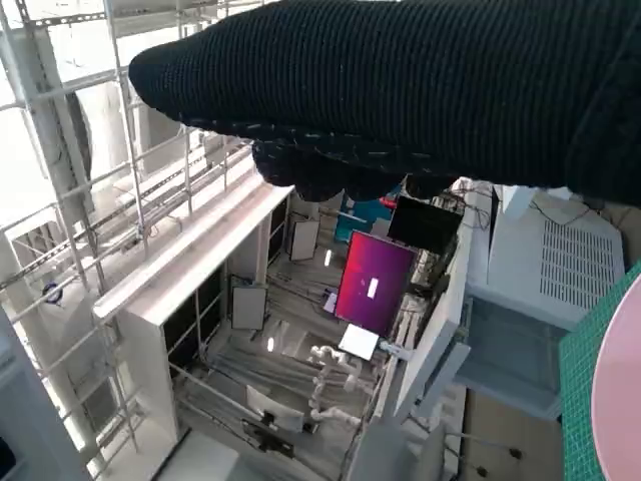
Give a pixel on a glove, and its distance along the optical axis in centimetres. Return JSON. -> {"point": [421, 80], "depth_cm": 6.1}
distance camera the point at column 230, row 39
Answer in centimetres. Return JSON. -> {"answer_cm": 7.1}
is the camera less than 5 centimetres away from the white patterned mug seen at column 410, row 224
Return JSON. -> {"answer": null}
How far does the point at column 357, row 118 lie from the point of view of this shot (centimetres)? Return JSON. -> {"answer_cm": 6.6}
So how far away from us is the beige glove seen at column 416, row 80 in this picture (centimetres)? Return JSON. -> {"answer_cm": null}
